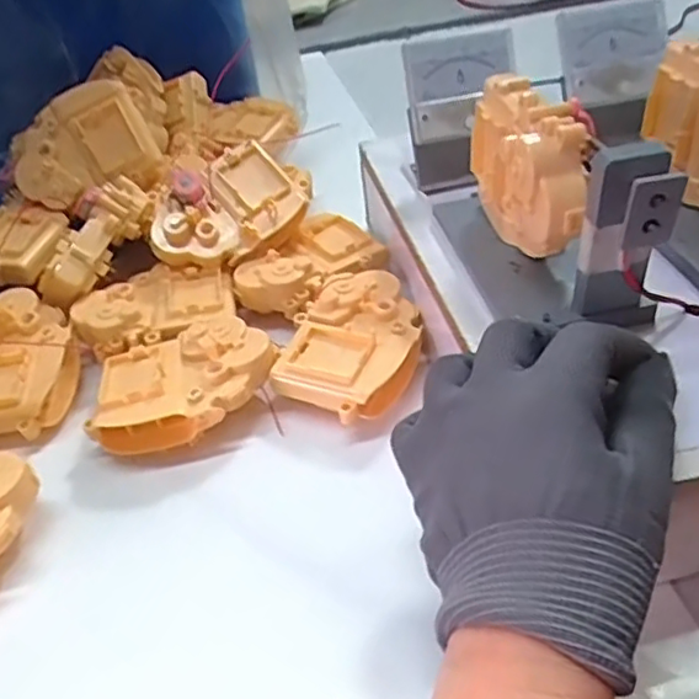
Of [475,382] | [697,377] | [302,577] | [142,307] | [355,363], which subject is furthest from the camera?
[142,307]

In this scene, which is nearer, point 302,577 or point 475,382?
point 475,382

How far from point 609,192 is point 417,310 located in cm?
15.7

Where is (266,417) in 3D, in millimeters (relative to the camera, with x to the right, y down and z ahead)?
(-47, 39, 398)

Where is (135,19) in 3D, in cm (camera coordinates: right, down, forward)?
(-18.6, -28.7, 61.3)

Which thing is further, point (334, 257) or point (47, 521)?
point (334, 257)

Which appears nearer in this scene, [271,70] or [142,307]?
[142,307]

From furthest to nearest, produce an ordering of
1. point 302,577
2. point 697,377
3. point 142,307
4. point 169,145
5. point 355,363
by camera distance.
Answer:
point 169,145, point 142,307, point 355,363, point 302,577, point 697,377

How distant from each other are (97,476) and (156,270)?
147 millimetres

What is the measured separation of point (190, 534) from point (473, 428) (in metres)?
0.167

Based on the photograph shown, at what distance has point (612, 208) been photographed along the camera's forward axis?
28.1 cm

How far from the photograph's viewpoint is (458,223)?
1.276 ft

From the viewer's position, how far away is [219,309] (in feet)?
1.413

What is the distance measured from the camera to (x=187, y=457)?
14.99 inches

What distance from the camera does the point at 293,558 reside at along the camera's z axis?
331mm

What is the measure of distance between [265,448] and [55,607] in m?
0.124

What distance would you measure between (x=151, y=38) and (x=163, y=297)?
30.3cm

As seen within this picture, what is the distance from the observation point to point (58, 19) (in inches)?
26.31

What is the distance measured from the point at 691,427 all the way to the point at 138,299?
0.330m

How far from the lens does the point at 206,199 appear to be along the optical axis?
0.463m

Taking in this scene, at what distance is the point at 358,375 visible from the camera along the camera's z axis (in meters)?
0.376

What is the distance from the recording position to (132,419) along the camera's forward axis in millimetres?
369

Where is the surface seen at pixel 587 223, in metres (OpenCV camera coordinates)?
(0.098, -0.052, 0.291)
